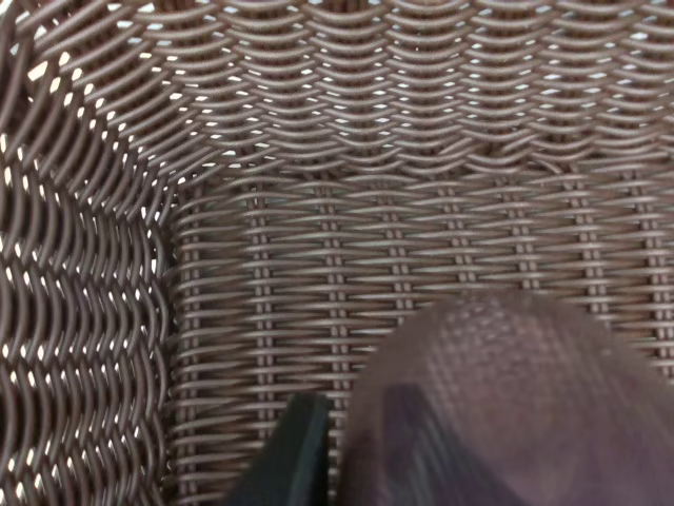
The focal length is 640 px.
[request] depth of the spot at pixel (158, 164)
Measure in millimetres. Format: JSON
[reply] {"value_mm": 201}
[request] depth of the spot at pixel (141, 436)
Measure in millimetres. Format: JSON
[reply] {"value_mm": 193}
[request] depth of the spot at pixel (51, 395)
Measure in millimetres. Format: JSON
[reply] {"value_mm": 159}
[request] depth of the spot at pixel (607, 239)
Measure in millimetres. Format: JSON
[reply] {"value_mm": 210}
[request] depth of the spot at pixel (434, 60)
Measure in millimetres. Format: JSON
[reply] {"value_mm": 177}
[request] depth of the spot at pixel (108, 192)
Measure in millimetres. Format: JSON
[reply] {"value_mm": 183}
